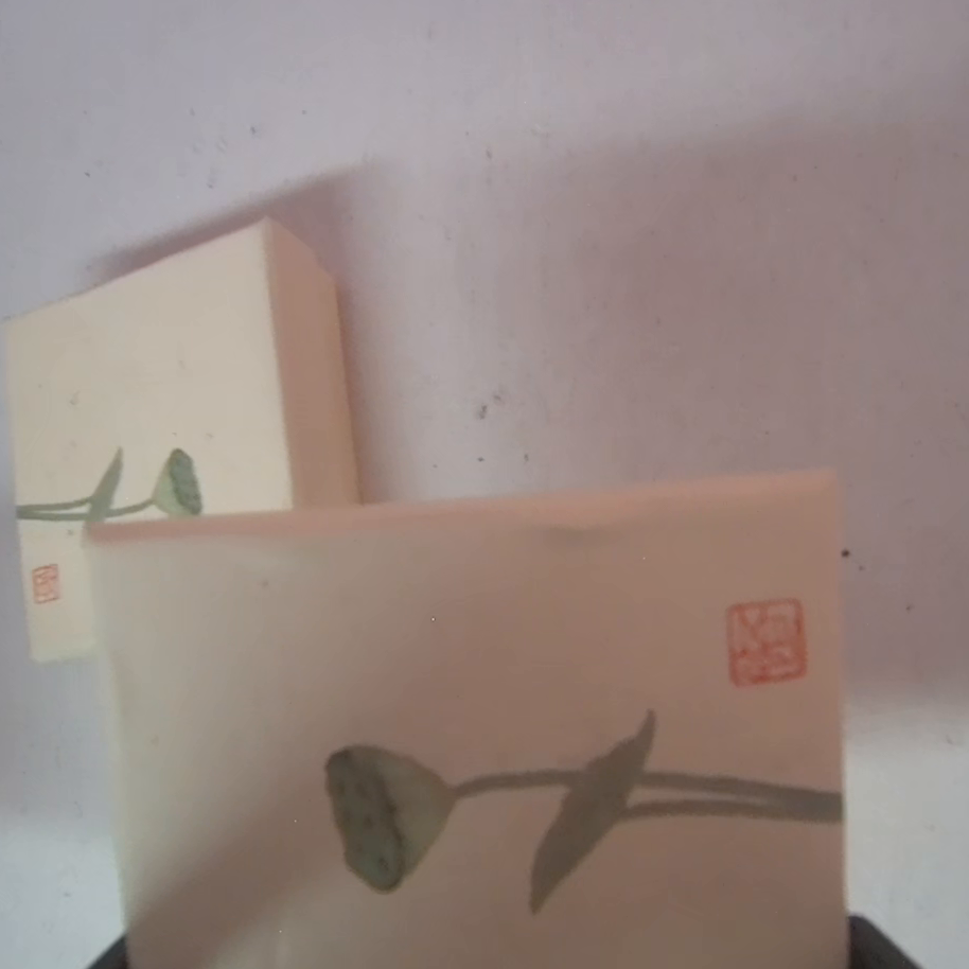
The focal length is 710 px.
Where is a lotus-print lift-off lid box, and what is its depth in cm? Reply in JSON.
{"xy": [401, 770], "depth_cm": 8.8}
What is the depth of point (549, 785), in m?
0.088
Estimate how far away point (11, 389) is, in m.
0.195
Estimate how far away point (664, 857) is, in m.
0.089
